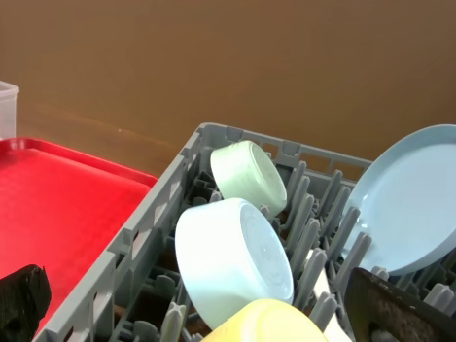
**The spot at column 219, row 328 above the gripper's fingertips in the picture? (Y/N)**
N.

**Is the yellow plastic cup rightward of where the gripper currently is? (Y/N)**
Y.

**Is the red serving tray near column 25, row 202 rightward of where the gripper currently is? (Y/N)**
N.

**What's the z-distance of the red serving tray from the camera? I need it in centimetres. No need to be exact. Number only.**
41

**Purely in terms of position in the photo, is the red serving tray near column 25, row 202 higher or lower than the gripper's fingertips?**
Higher.

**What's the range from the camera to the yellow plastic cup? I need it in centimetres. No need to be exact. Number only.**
16

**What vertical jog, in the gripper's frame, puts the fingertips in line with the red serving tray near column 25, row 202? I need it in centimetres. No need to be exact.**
14 down

